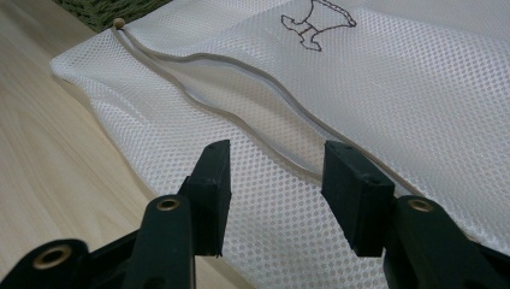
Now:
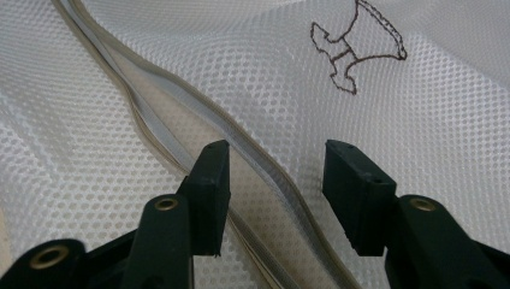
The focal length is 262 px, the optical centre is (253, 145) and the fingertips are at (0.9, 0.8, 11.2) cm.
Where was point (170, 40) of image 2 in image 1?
[194, 45]
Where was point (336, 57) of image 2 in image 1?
[302, 31]
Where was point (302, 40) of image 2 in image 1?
[276, 24]
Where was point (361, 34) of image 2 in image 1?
[318, 16]
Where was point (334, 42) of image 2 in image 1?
[299, 24]
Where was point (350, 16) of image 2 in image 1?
[308, 7]
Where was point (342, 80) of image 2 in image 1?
[309, 43]
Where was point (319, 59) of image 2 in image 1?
[290, 34]
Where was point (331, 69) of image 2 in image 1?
[300, 38]
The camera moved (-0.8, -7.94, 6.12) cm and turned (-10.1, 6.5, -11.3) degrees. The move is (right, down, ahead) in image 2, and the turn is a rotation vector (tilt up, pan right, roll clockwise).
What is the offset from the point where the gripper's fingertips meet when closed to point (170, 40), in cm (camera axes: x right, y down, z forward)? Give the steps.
Same point in image 1: (194, 45)
Lens distortion: small
Corrected for the turn = (194, 45) rotated by (10.1, -6.5, 11.3) degrees = (183, -31)
Shift in y = -31 − 40 = -71 px
Pixels from centre = -31 − 145 = -176 px
Depth = (focal length × move down − pixels from centre × move ahead) ÷ shift = (262 × (-7.94) − (-176) × 6.12) ÷ (-71) = (-2080.28 − (-1077.12)) ÷ (-71) = -1003.16 ÷ (-71) = 14.1 cm
Right of the camera = (x − centre x) × depth ÷ focal length = (170 − 253) × 14.1 ÷ 262 = -4.5 cm
Down from the camera = (y − centre y) × depth ÷ focal length = (40 − 145) × 14.1 ÷ 262 = -5.7 cm
Offset = (right, down, depth) − fingertips = (-4.5, -5.7, 14.1) − (0.9, 0.8, 11.2) = (-5.4, -6.5, 2.9) cm
Is that point where the fingertips would close? no
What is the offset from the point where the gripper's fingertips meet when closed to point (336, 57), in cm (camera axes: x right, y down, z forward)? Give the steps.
Same point in image 1: (302, 31)
Lens distortion: small
Corrected for the turn = (302, 31) rotated by (10.1, -6.5, 11.3) degrees = (303, -15)
Shift in y = -15 − 57 = -72 px
Pixels from centre = -15 − 145 = -160 px
Depth = (focal length × move down − pixels from centre × move ahead) ÷ shift = (262 × (-7.94) − (-160) × 6.12) ÷ (-72) = (-2080.28 − (-979.2)) ÷ (-72) = -1101.08 ÷ (-72) = 15.3 cm
Right of the camera = (x − centre x) × depth ÷ focal length = (336 − 253) × 15.3 ÷ 262 = 4.8 cm
Down from the camera = (y − centre y) × depth ÷ focal length = (57 − 145) × 15.3 ÷ 262 = -5.1 cm
Offset = (right, down, depth) − fingertips = (4.8, -5.1, 15.3) − (0.9, 0.8, 11.2) = (3.9, -5.9, 4.1) cm
Is that point where the fingertips would close? no
